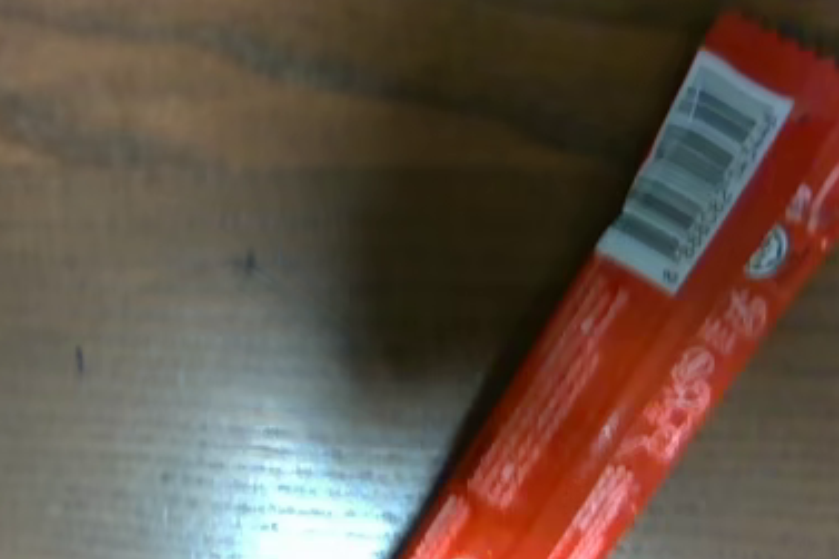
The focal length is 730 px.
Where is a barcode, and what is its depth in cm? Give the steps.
Location: (728, 114)
Opposite edges: (636, 273), (746, 79)
Span in pixels = √((746 - 636)² + (273 - 79)²) = 223 px
True span ≈ 3.3 cm
Distance from the camera = focal length · true span / span in pixels = 730 · 3.3 / 223 = 10.8 cm
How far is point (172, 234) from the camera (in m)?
0.13
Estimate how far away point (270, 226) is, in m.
0.13
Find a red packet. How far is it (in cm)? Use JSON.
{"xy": [782, 134], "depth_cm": 10.6}
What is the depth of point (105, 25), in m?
0.12
